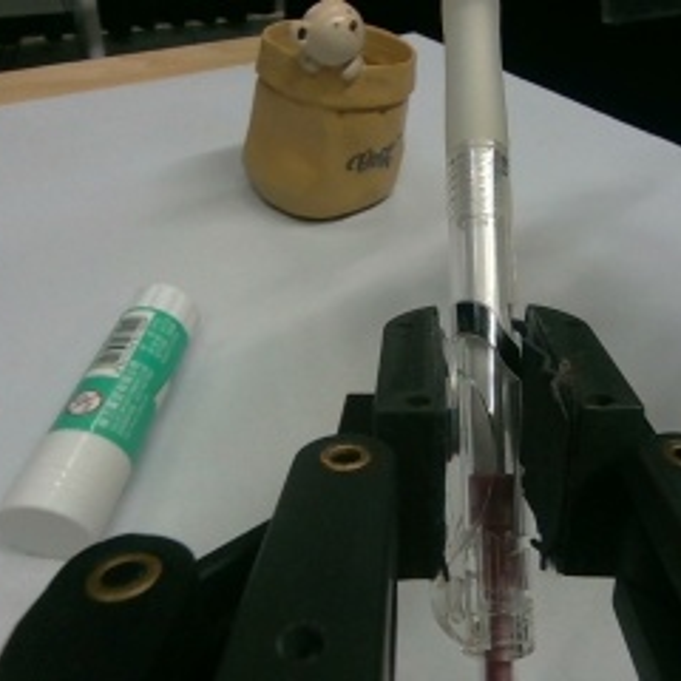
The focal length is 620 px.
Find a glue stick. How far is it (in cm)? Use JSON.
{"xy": [61, 500], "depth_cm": 15.6}
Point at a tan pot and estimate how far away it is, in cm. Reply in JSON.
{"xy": [324, 148], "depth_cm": 28.7}
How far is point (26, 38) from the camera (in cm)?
178.9
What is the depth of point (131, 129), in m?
0.358
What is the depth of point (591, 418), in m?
0.070
